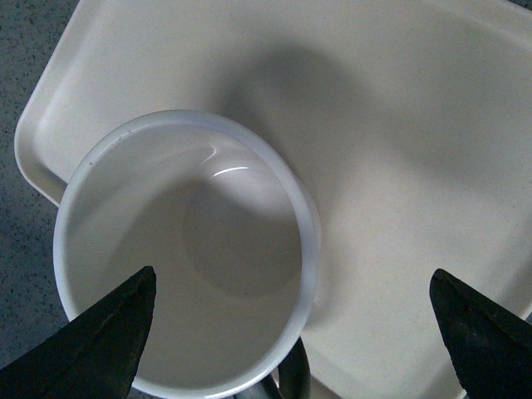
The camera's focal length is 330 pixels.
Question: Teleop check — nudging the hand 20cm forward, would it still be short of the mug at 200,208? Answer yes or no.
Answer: no

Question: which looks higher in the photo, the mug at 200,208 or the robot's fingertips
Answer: the mug at 200,208

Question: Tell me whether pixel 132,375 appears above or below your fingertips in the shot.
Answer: below

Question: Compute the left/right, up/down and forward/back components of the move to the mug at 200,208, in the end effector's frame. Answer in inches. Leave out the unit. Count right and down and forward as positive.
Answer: [-1.8, 1.1, 3.4]

